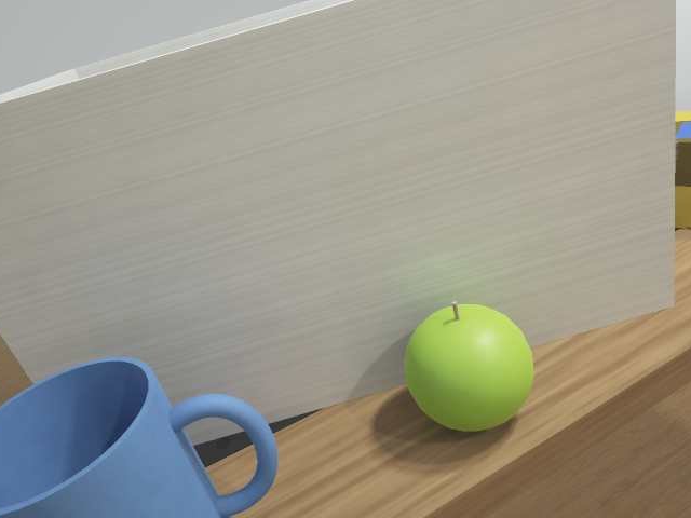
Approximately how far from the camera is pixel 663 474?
3.285 ft

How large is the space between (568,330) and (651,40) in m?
0.170

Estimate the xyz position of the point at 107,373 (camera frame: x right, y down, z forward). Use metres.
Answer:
(-0.115, 0.056, 0.270)

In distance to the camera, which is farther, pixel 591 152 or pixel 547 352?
pixel 547 352

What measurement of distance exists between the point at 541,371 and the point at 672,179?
13.1 cm

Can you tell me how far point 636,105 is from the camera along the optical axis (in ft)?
0.937

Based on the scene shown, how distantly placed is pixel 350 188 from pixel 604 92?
5.46 inches

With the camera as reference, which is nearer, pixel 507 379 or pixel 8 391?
pixel 507 379

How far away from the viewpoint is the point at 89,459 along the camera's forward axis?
0.286 m

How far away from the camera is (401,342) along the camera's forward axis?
0.334 m

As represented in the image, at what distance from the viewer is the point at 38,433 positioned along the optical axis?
10.51 inches

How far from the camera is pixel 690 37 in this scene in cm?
44.8

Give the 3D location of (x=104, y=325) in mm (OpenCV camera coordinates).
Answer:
(-133, 37, 308)

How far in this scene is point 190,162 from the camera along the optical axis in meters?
0.274

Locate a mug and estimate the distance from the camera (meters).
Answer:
[81, 432], 0.280 meters

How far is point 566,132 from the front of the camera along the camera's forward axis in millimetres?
288

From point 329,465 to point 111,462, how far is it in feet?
0.435

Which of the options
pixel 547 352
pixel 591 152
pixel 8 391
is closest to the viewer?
pixel 591 152
